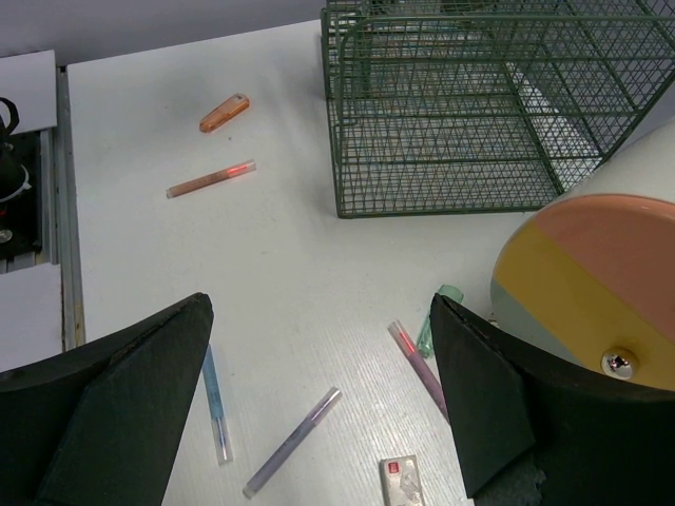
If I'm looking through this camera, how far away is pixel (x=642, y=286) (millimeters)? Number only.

252

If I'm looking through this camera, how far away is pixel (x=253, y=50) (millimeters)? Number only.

693

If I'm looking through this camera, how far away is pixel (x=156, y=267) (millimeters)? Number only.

473

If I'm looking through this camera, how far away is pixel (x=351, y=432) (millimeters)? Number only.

386

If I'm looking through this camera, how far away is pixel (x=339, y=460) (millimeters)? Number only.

374

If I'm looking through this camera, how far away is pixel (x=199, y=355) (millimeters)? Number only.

140

